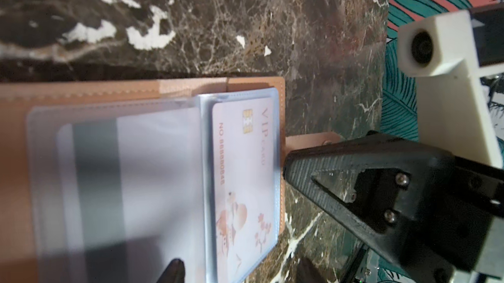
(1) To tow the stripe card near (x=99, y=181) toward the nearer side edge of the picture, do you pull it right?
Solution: no
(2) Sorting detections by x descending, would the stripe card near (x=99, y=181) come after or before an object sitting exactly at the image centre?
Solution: after
